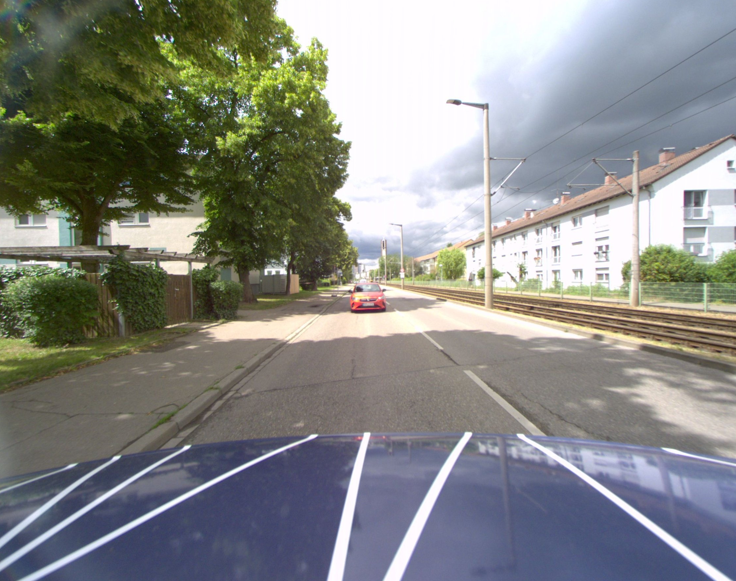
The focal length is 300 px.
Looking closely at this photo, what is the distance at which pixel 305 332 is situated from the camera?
10261 mm

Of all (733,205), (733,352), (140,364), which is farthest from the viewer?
(733,205)

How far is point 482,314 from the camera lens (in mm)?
13203

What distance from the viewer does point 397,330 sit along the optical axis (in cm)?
997

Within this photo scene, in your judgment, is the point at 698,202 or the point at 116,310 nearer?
the point at 116,310

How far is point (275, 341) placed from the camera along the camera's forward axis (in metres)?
8.52

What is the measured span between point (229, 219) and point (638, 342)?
626 inches

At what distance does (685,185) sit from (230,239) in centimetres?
3187

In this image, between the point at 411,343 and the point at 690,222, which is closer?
the point at 411,343

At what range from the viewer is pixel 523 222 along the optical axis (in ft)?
150

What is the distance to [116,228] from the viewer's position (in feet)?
68.3

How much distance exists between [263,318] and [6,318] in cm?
714

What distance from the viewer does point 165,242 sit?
20.9 m

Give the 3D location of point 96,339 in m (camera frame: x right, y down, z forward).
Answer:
(-6.81, 1.22, 7.52)

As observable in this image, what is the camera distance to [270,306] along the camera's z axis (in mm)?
17652

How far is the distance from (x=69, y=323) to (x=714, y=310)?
20982 millimetres

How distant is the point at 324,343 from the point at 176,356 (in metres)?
3.42

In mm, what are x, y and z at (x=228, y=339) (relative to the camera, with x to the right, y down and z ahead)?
(-3927, 1377, 8469)

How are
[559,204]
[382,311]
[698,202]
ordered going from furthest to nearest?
[559,204], [698,202], [382,311]

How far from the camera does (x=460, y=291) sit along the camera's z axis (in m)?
35.7

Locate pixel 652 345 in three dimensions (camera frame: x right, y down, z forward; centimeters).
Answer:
(684, 131, 723)

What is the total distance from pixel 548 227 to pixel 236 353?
3881 cm
